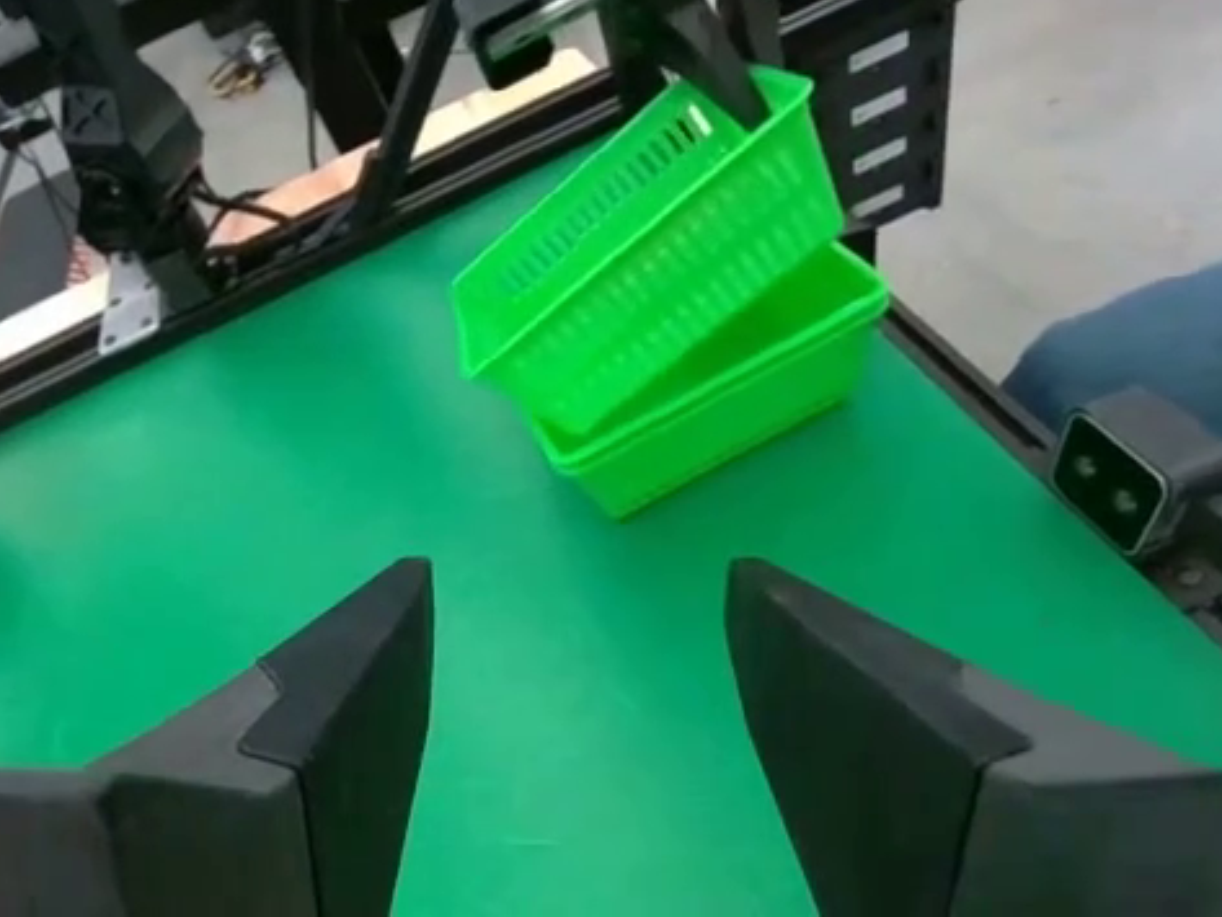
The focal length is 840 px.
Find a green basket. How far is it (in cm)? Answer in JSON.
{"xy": [693, 210], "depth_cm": 32.4}
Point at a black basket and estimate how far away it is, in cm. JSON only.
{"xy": [866, 42], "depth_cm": 63.8}
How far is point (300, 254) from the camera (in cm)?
63.6
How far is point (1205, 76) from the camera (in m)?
1.826
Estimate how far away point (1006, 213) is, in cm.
175.7
